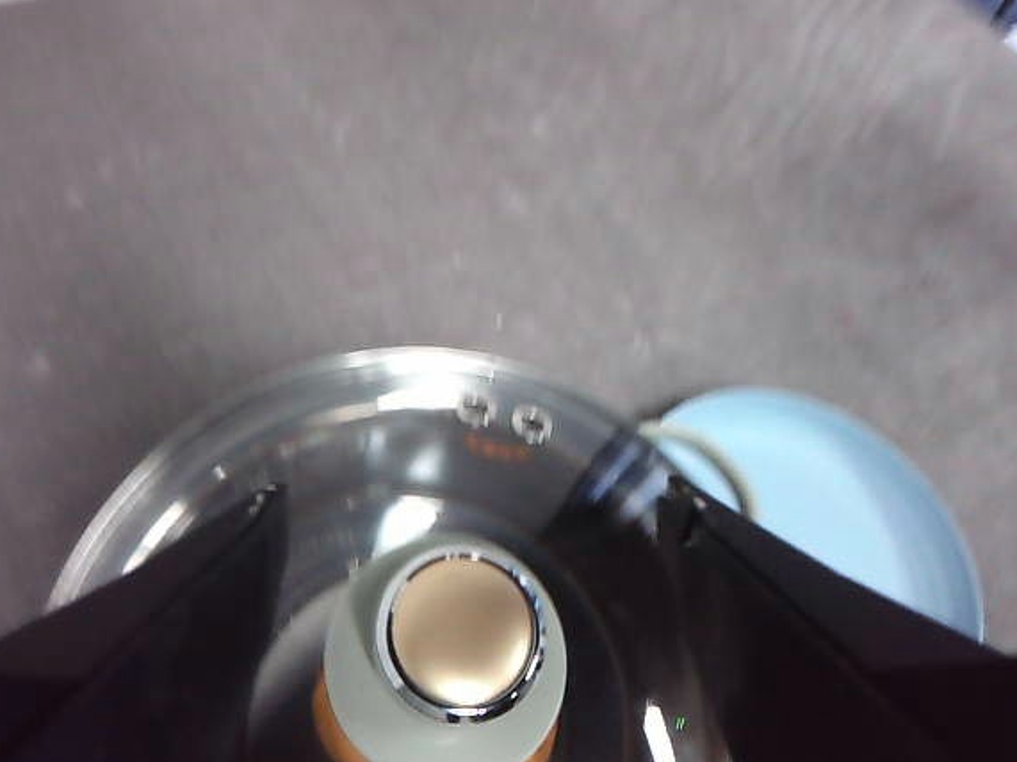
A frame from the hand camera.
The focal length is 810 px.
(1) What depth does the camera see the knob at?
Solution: 211 mm
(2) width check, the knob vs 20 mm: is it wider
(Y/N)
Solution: Y
